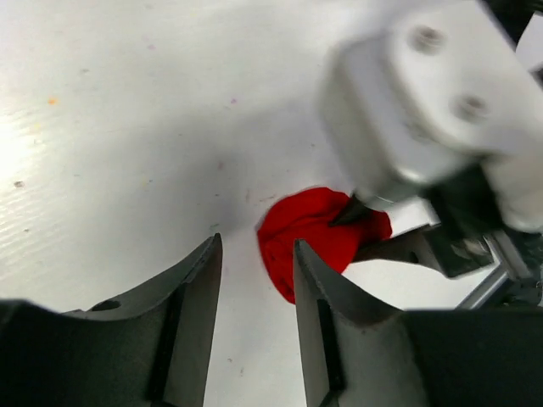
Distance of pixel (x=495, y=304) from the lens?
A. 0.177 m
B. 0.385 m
B
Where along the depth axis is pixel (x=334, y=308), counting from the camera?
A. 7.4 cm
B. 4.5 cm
A
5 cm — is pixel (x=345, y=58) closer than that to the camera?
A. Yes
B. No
B
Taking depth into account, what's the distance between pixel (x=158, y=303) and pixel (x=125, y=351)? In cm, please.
2.3 cm
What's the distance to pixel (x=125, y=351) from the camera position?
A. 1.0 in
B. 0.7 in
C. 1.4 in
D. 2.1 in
D
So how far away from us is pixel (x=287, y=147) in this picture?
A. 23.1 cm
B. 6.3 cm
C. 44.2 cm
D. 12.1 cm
A
